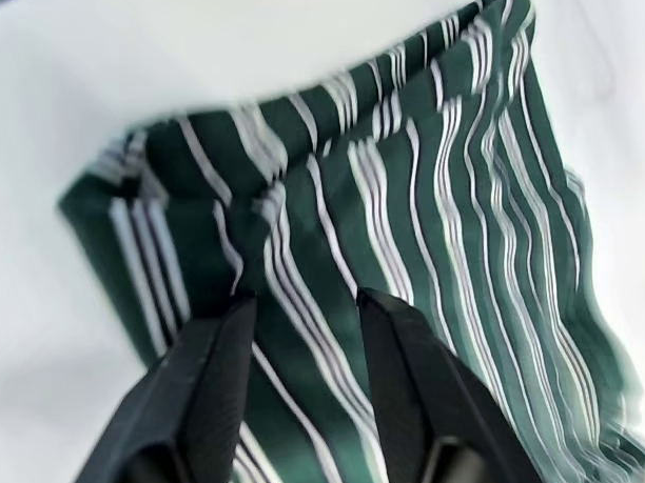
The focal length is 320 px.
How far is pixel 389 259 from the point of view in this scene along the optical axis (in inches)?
5.49

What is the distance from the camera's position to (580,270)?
9.48 inches

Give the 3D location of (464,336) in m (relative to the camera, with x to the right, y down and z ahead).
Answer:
(0.078, 0.052, 0.173)

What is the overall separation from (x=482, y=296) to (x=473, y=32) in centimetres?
14.1

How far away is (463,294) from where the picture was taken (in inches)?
6.78

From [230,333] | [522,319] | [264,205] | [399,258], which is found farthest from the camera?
[522,319]

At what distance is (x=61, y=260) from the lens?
9.1 centimetres

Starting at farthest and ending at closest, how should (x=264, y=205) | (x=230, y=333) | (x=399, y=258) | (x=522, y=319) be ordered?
(x=522, y=319) → (x=399, y=258) → (x=264, y=205) → (x=230, y=333)

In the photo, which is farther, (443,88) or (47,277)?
(443,88)

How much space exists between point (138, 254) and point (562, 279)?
25.5cm

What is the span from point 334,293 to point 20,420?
105 millimetres

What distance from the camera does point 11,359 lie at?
0.288 ft

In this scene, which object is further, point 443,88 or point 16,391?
point 443,88

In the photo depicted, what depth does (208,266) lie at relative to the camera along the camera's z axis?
3.42 inches

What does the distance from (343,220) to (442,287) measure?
0.07 metres

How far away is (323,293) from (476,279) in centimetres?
10.3

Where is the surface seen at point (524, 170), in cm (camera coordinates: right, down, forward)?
(13.2, -4.6, 21.4)

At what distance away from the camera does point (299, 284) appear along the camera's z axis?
0.12 metres

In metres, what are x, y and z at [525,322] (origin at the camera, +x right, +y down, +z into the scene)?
(0.128, 0.051, 0.201)

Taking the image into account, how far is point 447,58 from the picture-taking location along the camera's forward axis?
0.17m

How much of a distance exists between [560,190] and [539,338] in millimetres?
110

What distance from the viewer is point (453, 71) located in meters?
0.17
